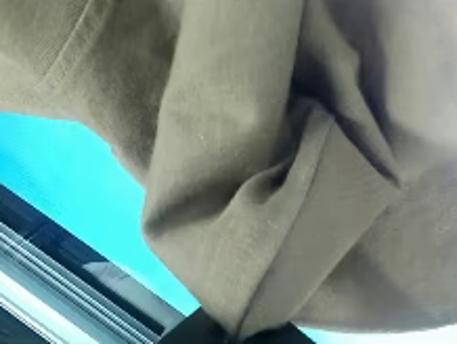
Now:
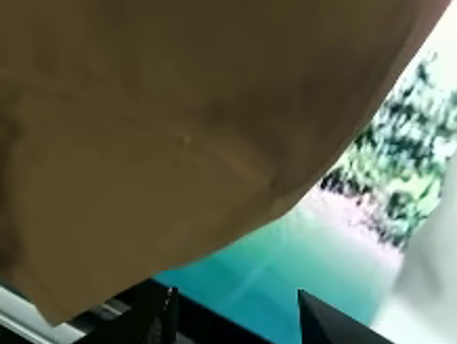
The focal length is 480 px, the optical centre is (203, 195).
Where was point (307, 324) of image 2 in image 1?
on the gripper
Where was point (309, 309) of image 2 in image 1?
on the gripper
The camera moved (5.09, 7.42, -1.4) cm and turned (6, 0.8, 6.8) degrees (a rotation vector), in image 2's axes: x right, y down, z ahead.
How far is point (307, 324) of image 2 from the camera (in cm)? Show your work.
Match in image 1: it moves with the camera, so can't triangulate
Depth by eye ≈ 14.7 cm
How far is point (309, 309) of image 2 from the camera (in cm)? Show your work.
Match in image 1: it moves with the camera, so can't triangulate
Depth by eye ≈ 14.3 cm
